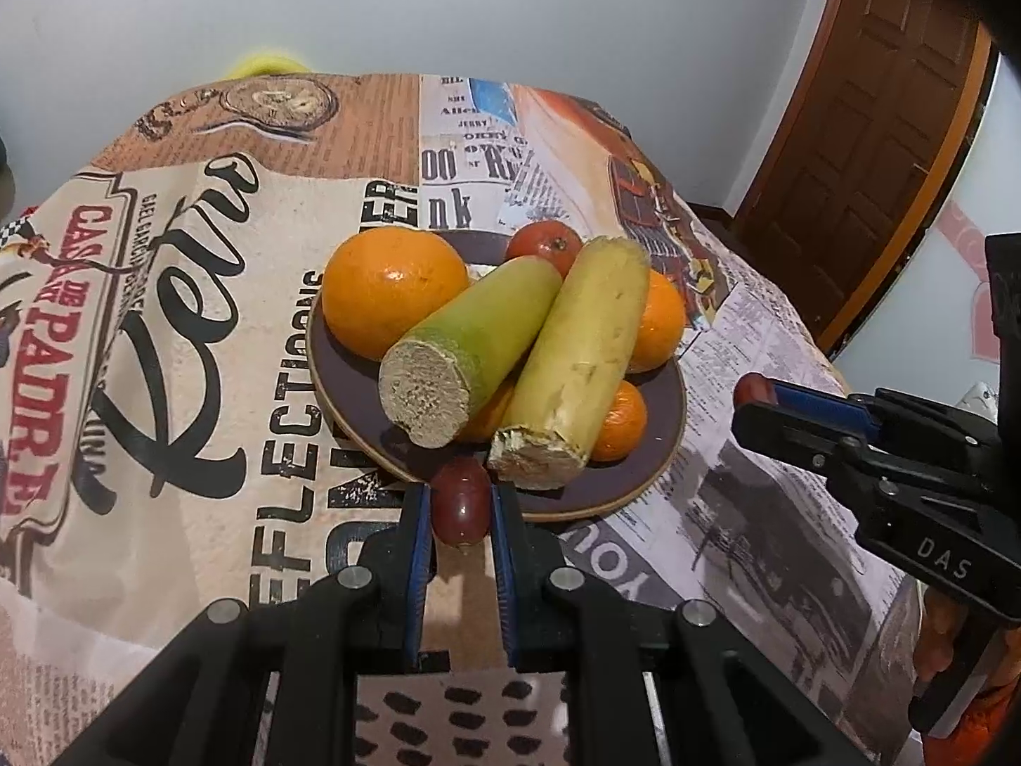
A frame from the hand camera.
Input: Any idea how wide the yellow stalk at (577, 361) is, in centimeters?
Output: ~3.4 cm
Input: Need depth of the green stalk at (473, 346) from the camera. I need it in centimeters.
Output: ~12.6 cm
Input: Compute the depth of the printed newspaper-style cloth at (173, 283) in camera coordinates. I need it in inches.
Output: ~7.7 in
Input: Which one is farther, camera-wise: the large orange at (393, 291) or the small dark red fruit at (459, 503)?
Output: the large orange
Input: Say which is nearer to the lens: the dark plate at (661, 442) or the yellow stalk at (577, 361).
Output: the yellow stalk
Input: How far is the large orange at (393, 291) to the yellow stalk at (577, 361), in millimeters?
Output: ~76 mm
